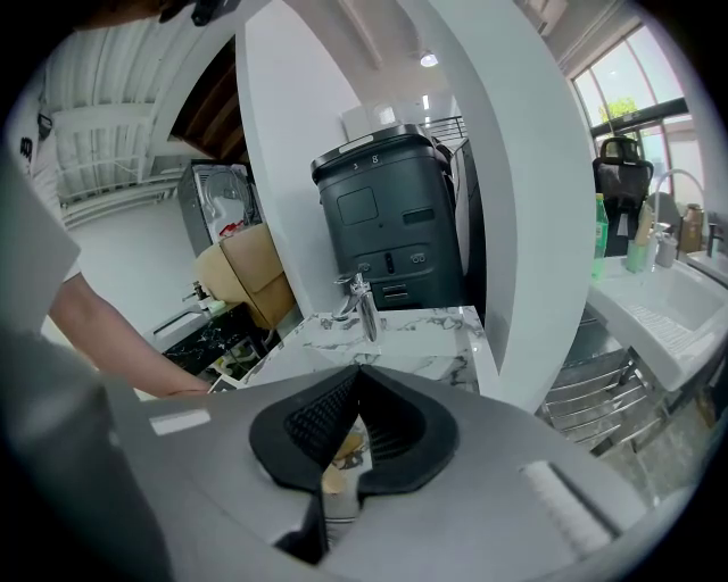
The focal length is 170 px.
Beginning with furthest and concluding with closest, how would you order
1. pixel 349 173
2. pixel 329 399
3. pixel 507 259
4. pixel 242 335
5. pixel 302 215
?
pixel 302 215
pixel 242 335
pixel 349 173
pixel 507 259
pixel 329 399

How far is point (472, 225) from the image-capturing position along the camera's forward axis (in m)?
0.804

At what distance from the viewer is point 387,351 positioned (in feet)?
1.148

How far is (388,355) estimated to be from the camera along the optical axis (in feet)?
1.117

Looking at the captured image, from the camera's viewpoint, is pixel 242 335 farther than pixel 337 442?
Yes

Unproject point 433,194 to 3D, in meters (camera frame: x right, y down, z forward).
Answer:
(0.258, -0.333, 0.563)

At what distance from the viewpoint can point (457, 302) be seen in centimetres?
70.8

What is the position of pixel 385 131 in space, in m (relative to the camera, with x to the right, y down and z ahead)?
(0.070, -0.507, 0.450)

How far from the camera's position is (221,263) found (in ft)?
1.989

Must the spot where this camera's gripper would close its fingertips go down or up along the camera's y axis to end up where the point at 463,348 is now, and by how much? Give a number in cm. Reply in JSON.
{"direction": "down", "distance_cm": 7.0}

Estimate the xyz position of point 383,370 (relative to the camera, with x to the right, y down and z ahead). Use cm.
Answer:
(1.2, 5.2, 9.8)

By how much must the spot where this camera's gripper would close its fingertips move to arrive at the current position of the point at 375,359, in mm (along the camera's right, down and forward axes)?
(34, 111, 251)

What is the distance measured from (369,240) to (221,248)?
59.8 cm

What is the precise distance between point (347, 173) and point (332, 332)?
1.917 ft

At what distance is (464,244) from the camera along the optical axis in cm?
92.5

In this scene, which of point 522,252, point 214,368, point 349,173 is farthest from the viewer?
point 214,368

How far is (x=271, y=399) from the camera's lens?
6.1 cm

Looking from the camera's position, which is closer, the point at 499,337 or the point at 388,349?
the point at 388,349

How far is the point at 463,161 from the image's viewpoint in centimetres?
69.8

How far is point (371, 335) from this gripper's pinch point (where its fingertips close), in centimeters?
27.5

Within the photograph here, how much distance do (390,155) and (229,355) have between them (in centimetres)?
149.4

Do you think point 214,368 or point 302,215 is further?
point 214,368

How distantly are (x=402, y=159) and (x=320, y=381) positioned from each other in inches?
27.08

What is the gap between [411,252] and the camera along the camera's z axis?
0.651 meters

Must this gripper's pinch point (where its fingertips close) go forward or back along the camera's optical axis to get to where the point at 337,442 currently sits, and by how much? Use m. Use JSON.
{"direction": "back", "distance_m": 0.028}

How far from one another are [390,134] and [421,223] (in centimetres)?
32.8

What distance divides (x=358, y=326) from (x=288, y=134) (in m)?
1.037
